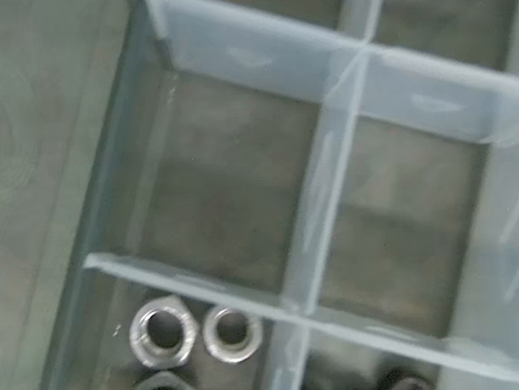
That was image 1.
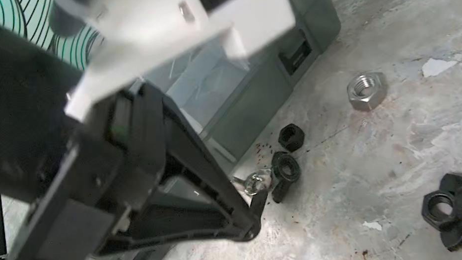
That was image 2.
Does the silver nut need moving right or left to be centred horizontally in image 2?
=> left
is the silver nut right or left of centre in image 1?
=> left
